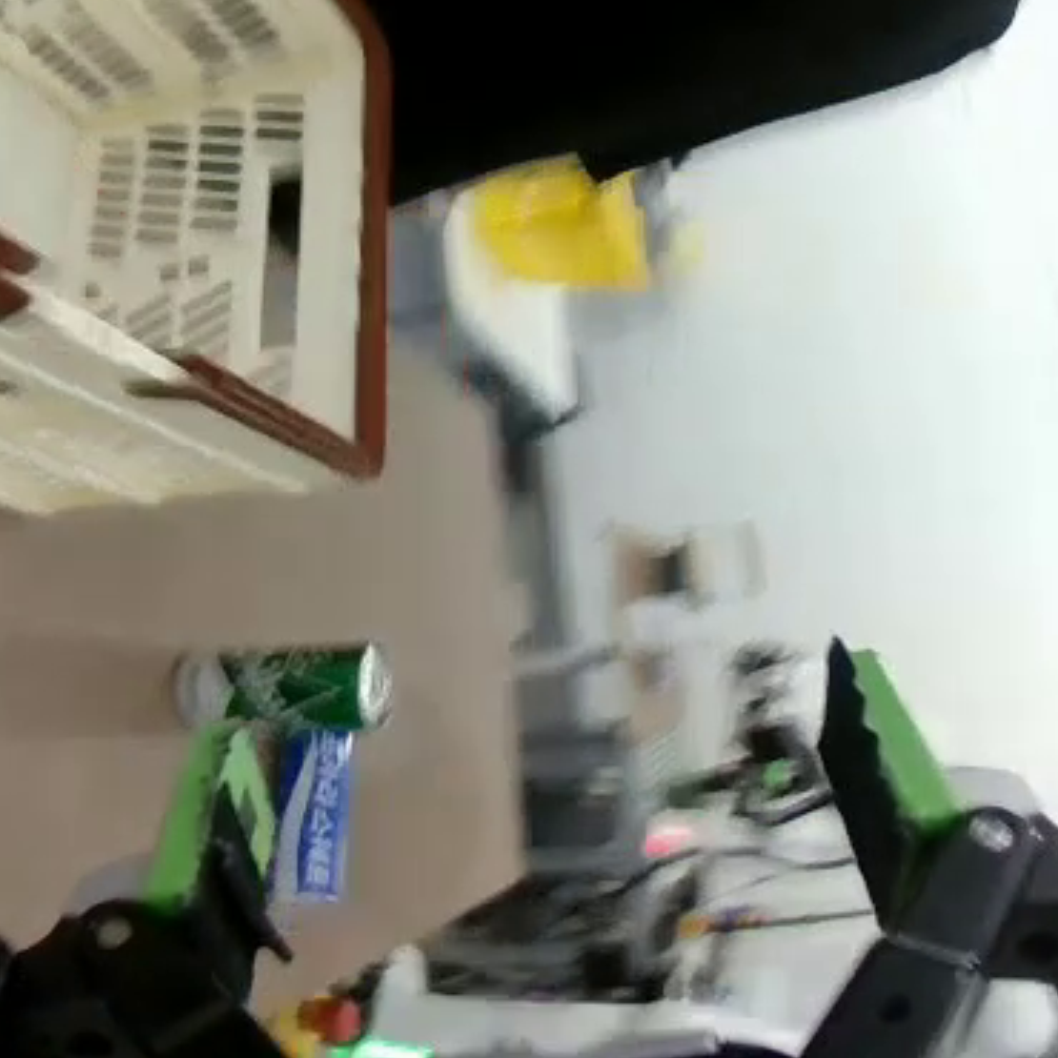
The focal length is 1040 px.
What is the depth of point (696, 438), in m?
4.178
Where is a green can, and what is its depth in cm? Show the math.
Pixel: (293, 687)
Opposite edges: (283, 650), (283, 724)
Size in pixels = 724 - 650 = 74 px
Physical size ≈ 4.5 cm
Depth = focal length × physical size / size in pixels = 1040 × 4.5 / 74 = 63.2 cm
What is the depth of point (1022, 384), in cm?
369.0
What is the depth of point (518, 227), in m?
1.329
